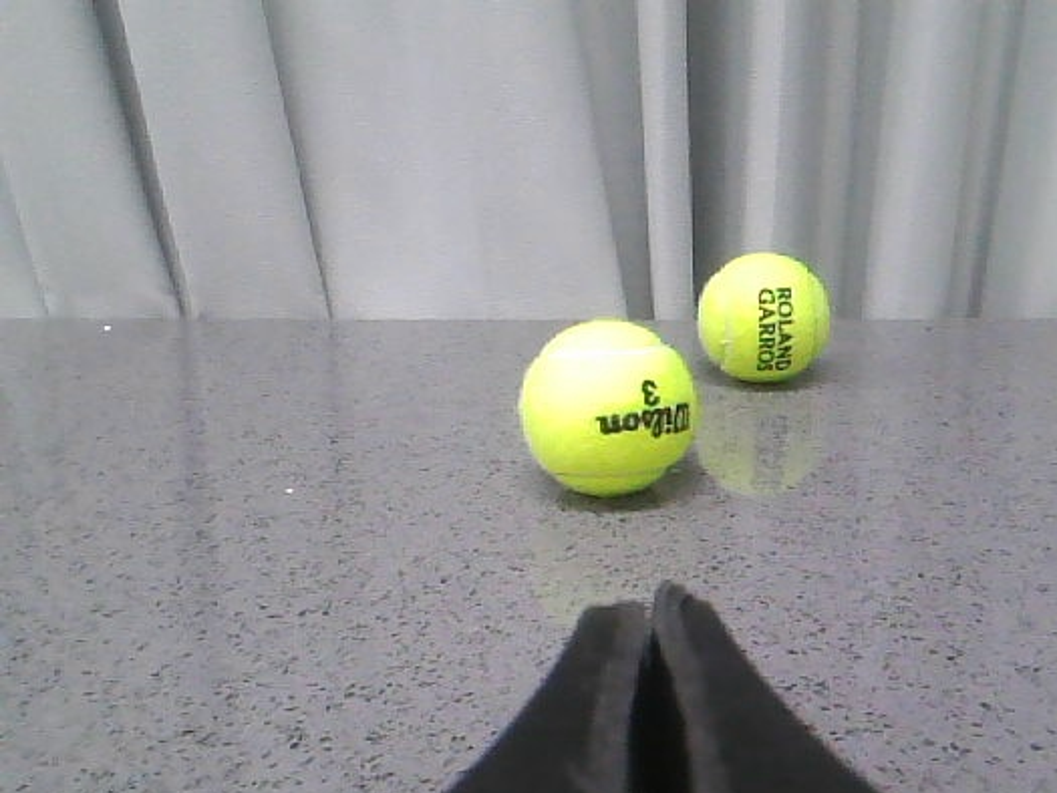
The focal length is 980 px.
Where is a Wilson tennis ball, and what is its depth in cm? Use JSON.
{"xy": [607, 397], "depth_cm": 35.4}
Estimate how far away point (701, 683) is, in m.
0.10
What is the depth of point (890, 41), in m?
0.60
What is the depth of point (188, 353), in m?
0.59
